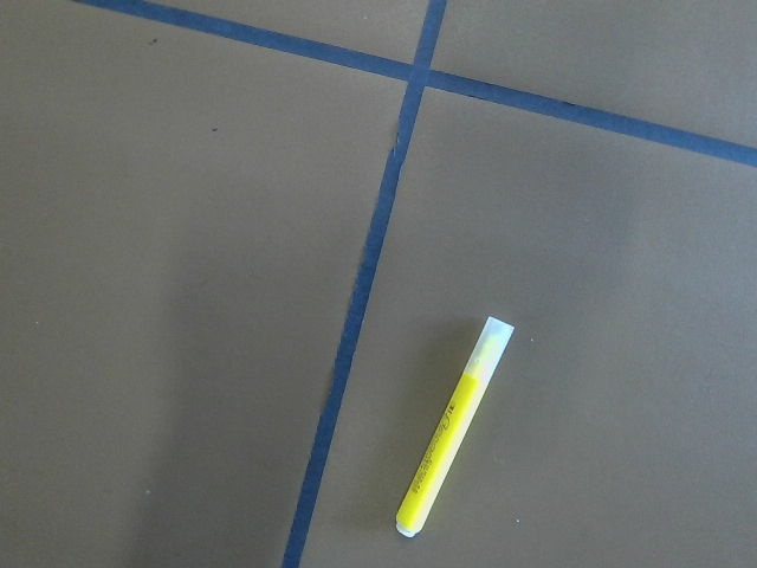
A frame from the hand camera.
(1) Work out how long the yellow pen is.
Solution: 13.5 centimetres
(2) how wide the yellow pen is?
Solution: 1.6 centimetres
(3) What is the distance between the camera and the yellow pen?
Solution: 31.0 centimetres
